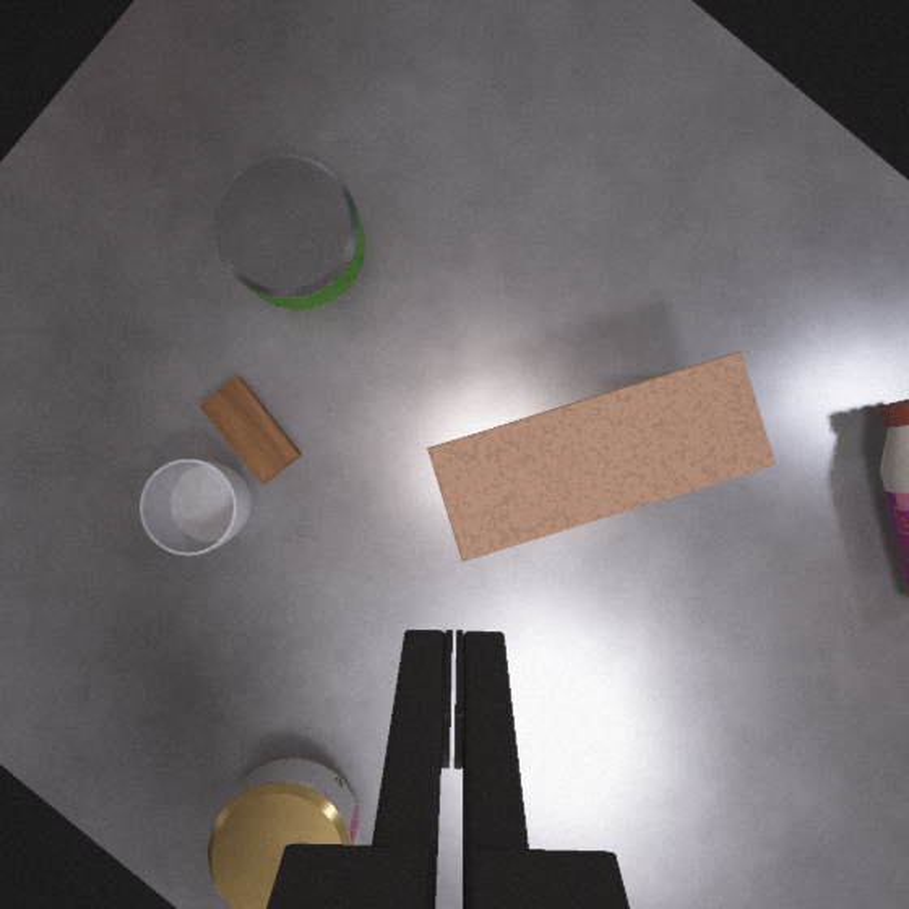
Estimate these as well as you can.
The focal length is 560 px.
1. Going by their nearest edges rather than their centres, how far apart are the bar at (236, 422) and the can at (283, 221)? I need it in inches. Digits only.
2.0
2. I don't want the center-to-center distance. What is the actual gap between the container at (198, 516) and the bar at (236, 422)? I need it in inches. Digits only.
0.3
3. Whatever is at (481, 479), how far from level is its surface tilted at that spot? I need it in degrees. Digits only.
0
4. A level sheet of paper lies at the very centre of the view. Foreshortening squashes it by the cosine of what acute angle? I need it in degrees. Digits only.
0
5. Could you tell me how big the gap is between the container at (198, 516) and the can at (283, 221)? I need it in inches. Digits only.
4.1
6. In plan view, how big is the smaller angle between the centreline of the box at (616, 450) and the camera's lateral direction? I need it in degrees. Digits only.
17
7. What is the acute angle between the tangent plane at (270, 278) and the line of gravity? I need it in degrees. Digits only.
89
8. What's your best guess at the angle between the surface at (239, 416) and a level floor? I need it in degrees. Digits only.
0
